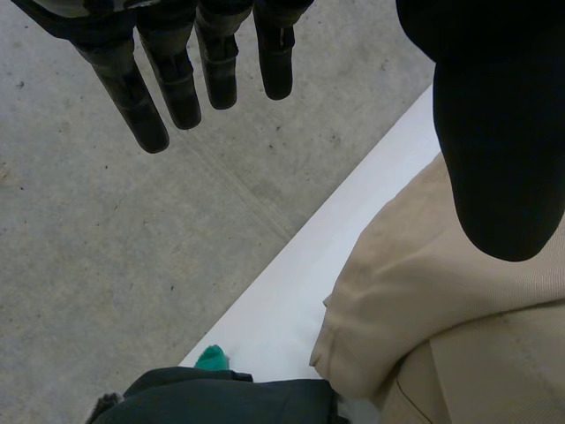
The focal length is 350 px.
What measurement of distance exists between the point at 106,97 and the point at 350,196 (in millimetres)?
440

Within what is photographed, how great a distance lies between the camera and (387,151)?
635 millimetres

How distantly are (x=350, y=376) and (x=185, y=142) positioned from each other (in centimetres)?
49.5

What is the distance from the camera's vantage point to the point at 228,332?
1.745 ft

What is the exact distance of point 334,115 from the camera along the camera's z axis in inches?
27.77

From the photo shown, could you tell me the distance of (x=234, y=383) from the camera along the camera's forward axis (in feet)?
0.877

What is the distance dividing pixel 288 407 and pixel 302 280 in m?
0.237

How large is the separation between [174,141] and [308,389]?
47.7cm

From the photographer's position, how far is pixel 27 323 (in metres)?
0.527

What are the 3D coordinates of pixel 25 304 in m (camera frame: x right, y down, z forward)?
(-0.396, 0.137, 0.527)

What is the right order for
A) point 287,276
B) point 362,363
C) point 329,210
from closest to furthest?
point 362,363
point 287,276
point 329,210

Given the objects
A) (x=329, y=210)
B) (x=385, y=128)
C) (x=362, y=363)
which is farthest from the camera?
(x=385, y=128)

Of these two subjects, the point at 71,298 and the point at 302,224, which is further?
the point at 302,224

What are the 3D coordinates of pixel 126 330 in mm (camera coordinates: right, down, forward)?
(-260, 192, 572)

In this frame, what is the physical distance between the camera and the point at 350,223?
503 mm

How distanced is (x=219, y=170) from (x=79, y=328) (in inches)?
13.56

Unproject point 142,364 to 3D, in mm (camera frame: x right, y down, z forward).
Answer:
(-237, 251, 578)

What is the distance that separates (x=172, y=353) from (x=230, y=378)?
0.337 metres

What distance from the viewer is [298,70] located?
68.2cm

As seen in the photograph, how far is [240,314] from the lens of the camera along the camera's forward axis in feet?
1.820

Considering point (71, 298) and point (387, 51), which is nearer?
point (71, 298)

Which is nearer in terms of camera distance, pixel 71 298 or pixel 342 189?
pixel 71 298

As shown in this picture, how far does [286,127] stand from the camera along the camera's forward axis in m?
0.671
